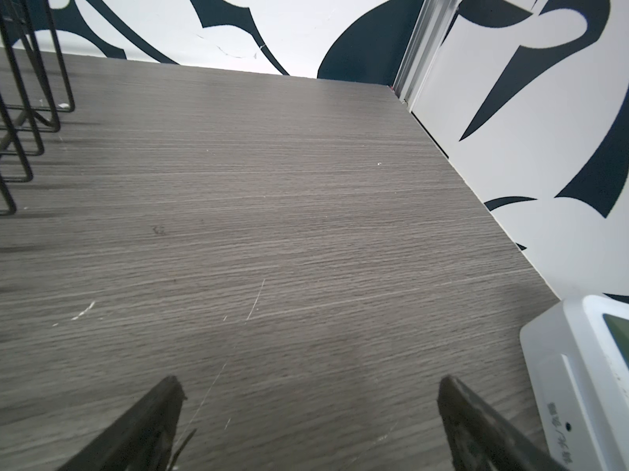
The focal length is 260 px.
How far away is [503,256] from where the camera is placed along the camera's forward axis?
0.772 ft

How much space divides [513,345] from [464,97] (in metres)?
0.325

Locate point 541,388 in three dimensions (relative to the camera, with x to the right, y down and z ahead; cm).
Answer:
(13.6, 8.6, 15.9)

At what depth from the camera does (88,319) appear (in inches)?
5.52

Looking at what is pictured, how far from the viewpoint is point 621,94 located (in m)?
0.227

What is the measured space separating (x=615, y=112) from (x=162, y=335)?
1.256 ft

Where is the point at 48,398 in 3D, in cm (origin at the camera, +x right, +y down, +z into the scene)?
(-12.1, 7.0, 11.8)

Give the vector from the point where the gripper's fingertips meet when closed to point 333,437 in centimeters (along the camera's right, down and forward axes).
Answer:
(1.1, 4.2, 3.5)

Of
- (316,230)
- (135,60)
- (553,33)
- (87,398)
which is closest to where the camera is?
(87,398)

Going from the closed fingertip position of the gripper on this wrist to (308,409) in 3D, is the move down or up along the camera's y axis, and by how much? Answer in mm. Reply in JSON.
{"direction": "down", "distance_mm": 33}

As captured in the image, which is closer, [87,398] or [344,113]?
[87,398]

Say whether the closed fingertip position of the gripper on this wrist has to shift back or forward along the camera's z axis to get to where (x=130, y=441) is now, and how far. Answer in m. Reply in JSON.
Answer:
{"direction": "back", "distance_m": 0.028}

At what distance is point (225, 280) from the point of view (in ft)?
0.557

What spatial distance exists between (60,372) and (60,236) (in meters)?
0.084

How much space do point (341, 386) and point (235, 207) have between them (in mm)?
142

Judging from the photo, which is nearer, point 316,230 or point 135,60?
point 316,230

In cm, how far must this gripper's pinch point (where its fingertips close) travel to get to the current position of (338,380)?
6.0

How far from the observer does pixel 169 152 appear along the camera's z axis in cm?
23.5

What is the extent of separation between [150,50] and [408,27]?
0.374m

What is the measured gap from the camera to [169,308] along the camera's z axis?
0.152 metres

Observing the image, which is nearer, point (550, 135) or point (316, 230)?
point (316, 230)

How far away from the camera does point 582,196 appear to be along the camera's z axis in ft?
0.835

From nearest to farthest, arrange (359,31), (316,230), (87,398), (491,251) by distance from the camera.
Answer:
1. (87,398)
2. (316,230)
3. (491,251)
4. (359,31)

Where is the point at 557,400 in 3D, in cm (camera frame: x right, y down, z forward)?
(13.5, 8.5, 14.7)

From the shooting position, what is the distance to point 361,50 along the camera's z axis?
1.371 ft

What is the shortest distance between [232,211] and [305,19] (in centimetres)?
31.8

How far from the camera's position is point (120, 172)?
0.209 m
